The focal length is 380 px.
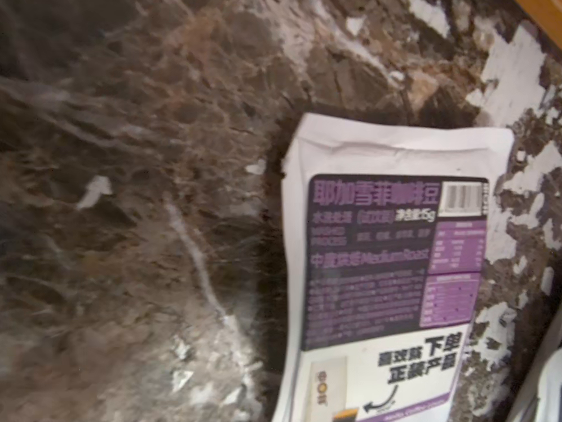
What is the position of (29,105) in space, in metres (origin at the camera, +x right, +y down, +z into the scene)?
(-0.061, -0.023, 0.088)

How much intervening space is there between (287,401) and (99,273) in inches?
2.90

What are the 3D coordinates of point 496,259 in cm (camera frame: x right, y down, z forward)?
(9.7, 2.1, 17.8)

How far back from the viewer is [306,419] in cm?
13.2

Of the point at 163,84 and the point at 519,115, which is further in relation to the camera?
the point at 519,115

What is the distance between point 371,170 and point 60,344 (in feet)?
0.344

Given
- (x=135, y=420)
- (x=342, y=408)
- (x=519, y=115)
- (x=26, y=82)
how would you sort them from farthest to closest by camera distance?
1. (x=519, y=115)
2. (x=342, y=408)
3. (x=135, y=420)
4. (x=26, y=82)

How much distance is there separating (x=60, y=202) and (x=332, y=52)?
90mm

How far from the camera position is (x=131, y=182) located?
0.101m

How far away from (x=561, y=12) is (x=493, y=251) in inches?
3.50

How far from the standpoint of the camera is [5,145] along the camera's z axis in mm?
87

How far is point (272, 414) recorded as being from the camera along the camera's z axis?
13.6cm

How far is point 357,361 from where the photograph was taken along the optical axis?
0.442 feet

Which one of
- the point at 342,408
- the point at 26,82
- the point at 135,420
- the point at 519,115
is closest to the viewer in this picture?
the point at 26,82

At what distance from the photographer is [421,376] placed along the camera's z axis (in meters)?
0.151

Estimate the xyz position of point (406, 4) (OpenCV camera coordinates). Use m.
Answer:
(0.041, -0.063, 0.132)

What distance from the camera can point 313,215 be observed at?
0.117 metres

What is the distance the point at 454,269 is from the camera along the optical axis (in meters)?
0.148

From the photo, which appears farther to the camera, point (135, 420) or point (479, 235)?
point (479, 235)

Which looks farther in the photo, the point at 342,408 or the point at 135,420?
the point at 342,408

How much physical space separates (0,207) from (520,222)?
0.199 metres

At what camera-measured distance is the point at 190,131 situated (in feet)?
0.349

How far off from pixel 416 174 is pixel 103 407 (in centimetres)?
12.2
